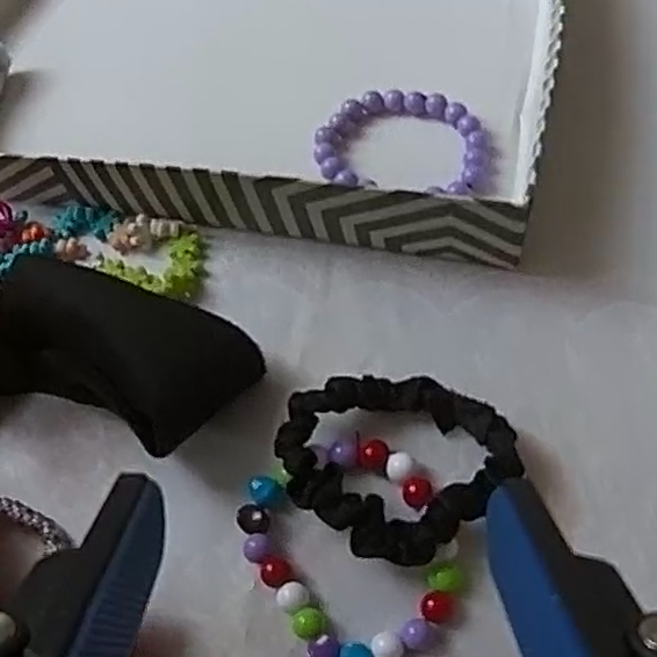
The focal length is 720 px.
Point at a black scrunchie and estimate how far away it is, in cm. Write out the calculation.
Pixel: (315, 482)
Endpoints: (325, 382), (460, 525)
Size in pixels = √((460 − 325)² + (525 − 382)²) = 197 px
Actual size ≈ 5.9 cm
Depth = focal length × actual size ÷ size in pixels = 720 × 5.9 ÷ 197 = 21.6 cm
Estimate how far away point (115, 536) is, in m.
0.097
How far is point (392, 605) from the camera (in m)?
0.193
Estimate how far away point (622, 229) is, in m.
0.246
